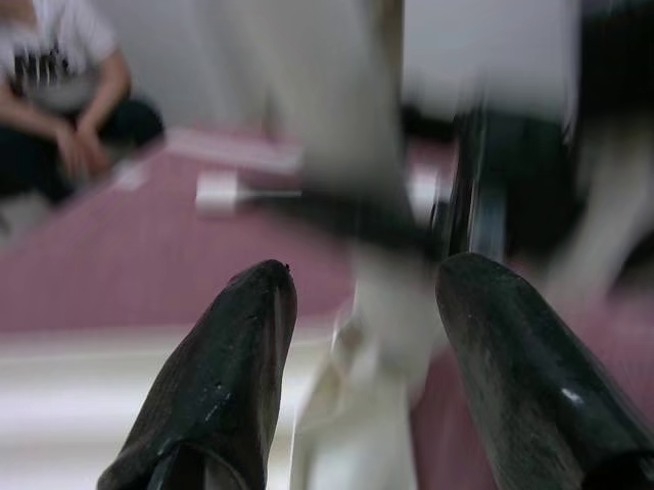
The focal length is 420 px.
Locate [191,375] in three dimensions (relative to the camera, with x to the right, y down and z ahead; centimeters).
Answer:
(-2.0, 1.9, 6.0)

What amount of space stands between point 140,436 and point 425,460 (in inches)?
8.53

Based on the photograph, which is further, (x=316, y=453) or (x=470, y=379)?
(x=316, y=453)

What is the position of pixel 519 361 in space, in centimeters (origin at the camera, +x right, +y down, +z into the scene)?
(2.8, 1.7, 6.2)

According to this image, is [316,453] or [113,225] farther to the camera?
[113,225]

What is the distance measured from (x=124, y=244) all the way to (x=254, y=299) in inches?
16.86

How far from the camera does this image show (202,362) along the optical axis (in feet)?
0.20

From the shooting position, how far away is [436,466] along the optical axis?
0.23 meters

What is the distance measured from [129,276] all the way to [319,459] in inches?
10.75

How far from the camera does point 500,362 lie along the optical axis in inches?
2.63

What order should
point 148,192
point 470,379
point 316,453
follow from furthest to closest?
point 148,192 > point 316,453 > point 470,379

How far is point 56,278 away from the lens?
0.42 metres

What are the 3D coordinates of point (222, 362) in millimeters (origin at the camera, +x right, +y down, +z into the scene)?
(-16, 17, 61)

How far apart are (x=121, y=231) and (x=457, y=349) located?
464mm

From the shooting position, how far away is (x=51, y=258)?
443 mm

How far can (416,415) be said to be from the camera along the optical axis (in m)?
0.26

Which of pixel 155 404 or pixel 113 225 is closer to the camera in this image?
pixel 155 404

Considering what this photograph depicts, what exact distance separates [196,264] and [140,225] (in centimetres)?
11.7

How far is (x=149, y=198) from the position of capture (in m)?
0.51

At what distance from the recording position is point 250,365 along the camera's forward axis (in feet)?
0.20

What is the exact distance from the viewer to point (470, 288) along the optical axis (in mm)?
81

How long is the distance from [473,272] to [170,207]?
0.46 meters

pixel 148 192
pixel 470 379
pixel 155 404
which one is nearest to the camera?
pixel 155 404
